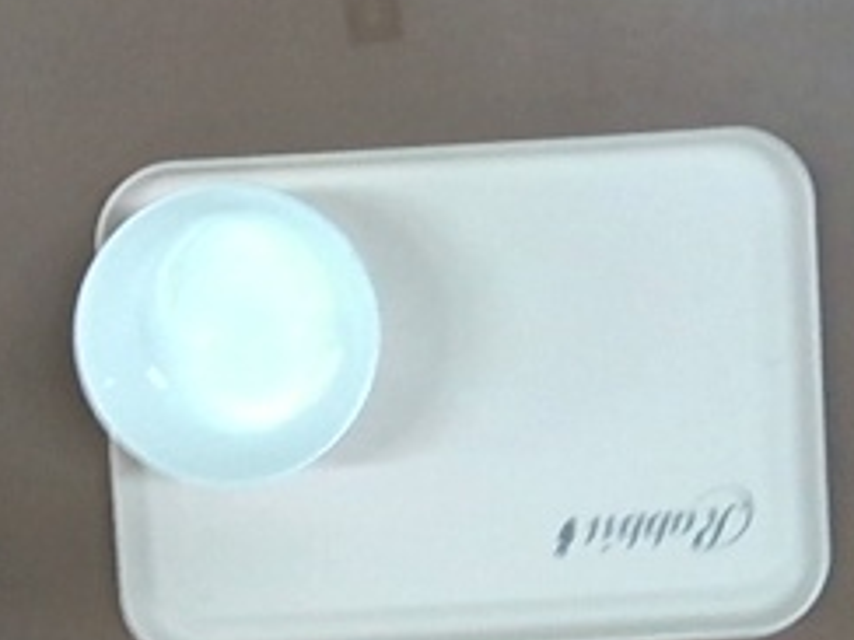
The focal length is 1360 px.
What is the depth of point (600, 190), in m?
0.584
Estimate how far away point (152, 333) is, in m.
0.565
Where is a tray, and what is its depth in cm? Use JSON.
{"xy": [582, 463], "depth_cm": 58.9}
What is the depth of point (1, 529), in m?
0.590
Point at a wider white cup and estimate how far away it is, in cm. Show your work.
Position in the image: (225, 309)
Edge pixels: (75, 335), (379, 335)
Size in the image = 379 - 75 = 304 px
Real size ~ 12.0 cm
Depth = focal length * real size / size in the image = 1360 * 12.0 / 304 = 53.7 cm
